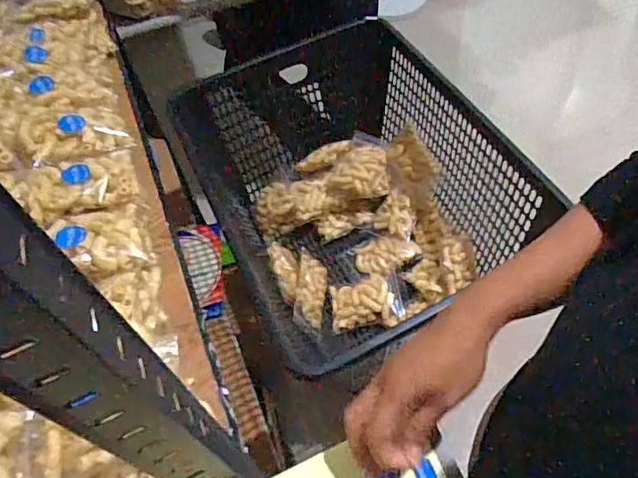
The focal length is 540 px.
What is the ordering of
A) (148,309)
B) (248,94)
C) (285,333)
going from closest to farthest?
(148,309)
(285,333)
(248,94)

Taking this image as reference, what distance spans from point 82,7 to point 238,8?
0.360 m

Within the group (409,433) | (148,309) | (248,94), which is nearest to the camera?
(409,433)

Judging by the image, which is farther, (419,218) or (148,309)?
(419,218)

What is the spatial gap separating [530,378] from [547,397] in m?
0.018

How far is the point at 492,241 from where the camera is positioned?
0.848 meters

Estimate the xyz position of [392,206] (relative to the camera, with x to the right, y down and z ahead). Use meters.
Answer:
(0.133, -0.058, 0.963)

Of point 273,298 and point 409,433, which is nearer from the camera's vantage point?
point 409,433

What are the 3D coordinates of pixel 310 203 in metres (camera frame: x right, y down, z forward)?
(-0.014, -0.066, 0.979)

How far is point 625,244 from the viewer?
0.402 metres

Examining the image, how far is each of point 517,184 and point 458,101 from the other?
6.11 inches

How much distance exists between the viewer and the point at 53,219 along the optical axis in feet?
1.860

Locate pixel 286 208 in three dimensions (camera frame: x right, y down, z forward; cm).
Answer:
(-5.6, -5.5, 96.8)

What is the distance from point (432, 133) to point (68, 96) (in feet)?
1.778

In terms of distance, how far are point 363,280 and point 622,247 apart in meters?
0.557

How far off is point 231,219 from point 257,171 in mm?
100

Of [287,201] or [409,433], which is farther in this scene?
[287,201]

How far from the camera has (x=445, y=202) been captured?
0.929 m

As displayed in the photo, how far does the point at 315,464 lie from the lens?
0.469 metres

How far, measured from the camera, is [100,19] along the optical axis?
825mm

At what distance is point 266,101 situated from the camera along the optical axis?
3.291ft

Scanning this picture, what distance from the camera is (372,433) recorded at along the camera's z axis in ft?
1.372

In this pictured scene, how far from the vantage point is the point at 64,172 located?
58.1 cm
